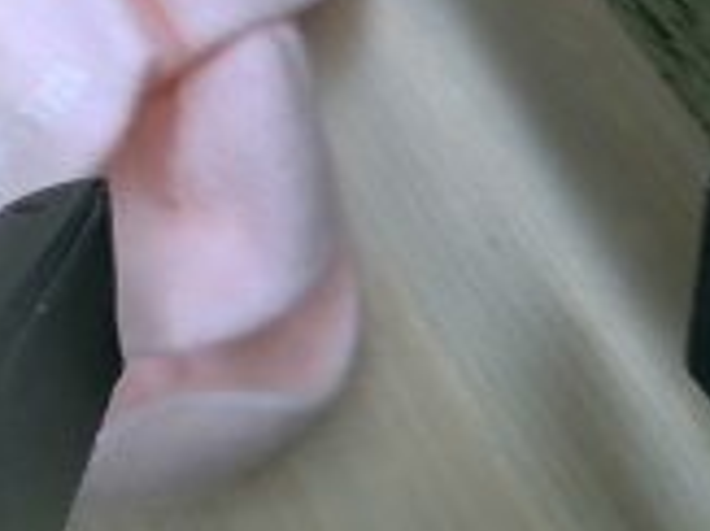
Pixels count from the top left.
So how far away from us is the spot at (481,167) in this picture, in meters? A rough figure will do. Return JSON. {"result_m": 0.16}
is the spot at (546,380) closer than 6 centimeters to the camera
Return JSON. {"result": false}
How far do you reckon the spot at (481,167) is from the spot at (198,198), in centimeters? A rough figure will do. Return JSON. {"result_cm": 5}
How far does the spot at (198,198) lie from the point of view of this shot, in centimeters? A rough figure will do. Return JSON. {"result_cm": 14}
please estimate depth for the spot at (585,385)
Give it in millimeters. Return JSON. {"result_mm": 147}
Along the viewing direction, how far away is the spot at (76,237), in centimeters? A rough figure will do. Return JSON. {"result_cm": 9}
